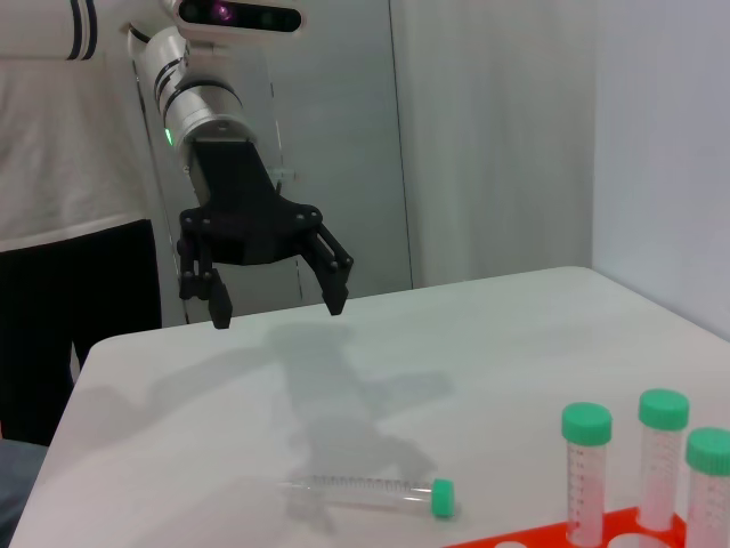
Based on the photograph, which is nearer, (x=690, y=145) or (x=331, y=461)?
(x=331, y=461)

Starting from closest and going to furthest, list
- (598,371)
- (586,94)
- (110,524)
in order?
1. (110,524)
2. (598,371)
3. (586,94)

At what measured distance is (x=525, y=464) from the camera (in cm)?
48.1

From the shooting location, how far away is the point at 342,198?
1968 mm

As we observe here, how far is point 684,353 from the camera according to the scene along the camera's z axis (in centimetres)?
63.1

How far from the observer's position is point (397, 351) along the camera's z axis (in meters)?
0.67

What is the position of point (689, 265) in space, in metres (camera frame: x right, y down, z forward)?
(0.317, -0.010, 0.697)

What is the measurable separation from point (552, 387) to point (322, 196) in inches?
57.41

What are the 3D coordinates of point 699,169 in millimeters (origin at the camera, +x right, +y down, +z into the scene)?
(312, -101, 665)

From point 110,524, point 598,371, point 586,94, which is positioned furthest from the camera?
point 586,94

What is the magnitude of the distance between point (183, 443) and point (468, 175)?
0.96 meters

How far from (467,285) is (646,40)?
326mm

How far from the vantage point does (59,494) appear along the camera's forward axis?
1.566 ft

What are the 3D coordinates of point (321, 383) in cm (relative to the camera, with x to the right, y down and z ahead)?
(-4.6, 9.5, 61.1)

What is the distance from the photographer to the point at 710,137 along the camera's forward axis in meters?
0.65

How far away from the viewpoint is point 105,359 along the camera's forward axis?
68.5 centimetres

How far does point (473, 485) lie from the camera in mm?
461

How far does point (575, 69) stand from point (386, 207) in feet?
3.47

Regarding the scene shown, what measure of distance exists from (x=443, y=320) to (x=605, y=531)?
0.44 metres

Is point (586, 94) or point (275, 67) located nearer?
point (586, 94)

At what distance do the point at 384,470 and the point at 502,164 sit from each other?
32.22 inches

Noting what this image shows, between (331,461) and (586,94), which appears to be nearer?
(331,461)

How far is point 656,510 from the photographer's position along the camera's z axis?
29.5 centimetres
